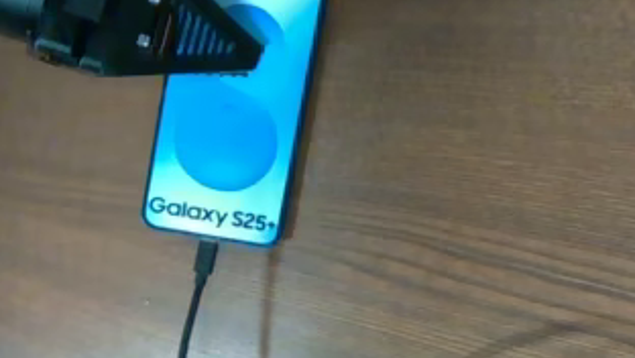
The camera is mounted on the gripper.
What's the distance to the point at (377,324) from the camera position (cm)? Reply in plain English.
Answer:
Looking through the camera, the point at (377,324) is about 34.7 cm away.
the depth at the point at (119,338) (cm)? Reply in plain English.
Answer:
The point at (119,338) has a depth from the camera of 47.3 cm.
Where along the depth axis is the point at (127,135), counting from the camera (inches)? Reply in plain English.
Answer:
The point at (127,135) appears at a camera distance of 19.3 in.
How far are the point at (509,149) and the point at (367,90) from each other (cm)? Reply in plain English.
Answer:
The vector from the point at (509,149) to the point at (367,90) has a length of 9.2 cm.
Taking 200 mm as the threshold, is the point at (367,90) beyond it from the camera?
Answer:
yes
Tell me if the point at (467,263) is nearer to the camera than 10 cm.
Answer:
no
